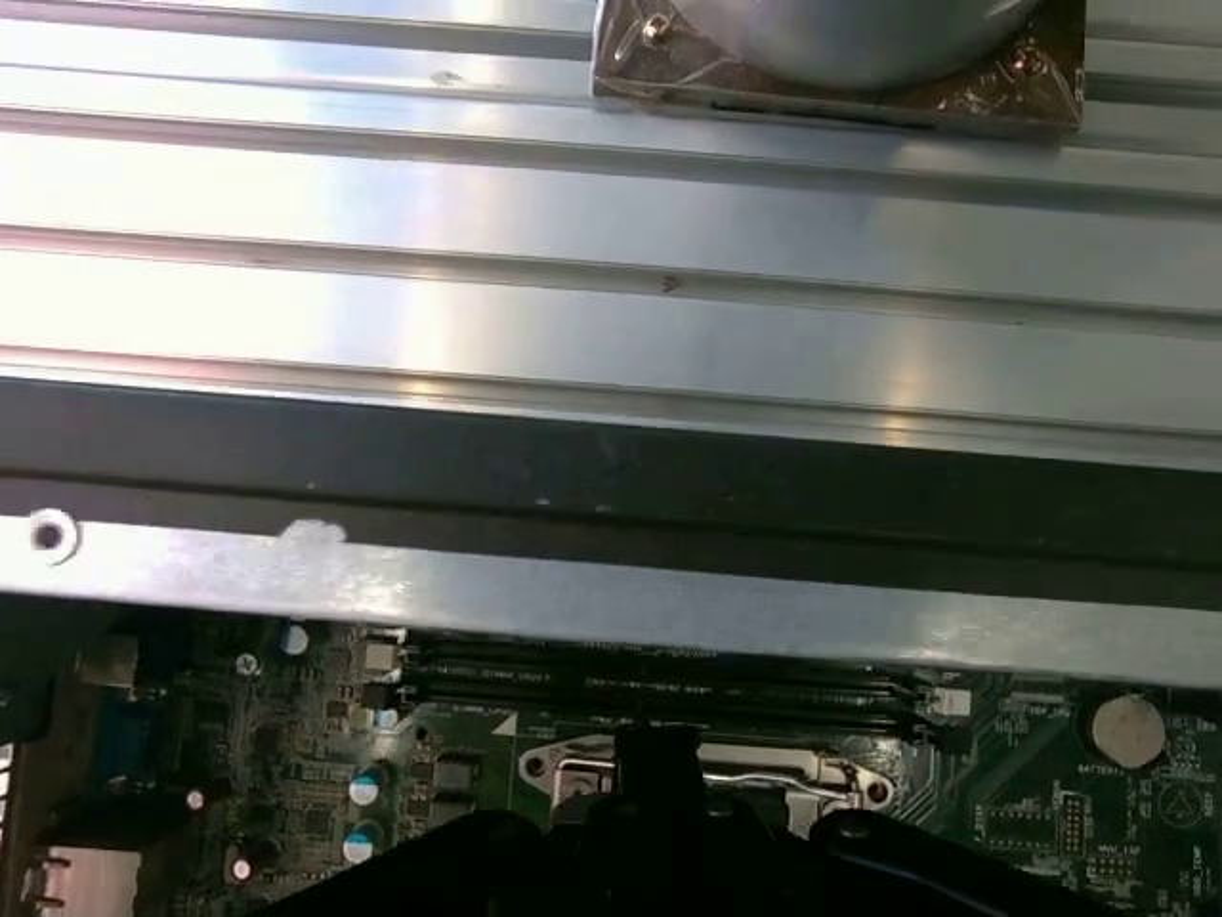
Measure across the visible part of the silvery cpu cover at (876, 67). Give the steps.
True size ≈ 15.6 cm
Opposite edges: (594, 67), (1081, 67)
Apparent size = 1081 − 594 = 487 px
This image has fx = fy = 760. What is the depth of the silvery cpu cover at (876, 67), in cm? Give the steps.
Distance = focal length × true size / apparent size = 760 × 15.6 / 487 = 24.3 cm
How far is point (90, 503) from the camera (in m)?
0.07
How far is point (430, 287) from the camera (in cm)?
24.3
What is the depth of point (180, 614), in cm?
20.9
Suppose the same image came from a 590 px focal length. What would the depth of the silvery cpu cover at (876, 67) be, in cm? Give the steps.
Distance = focal length × true size / apparent size = 590 × 15.6 / 487 = 18.9 cm
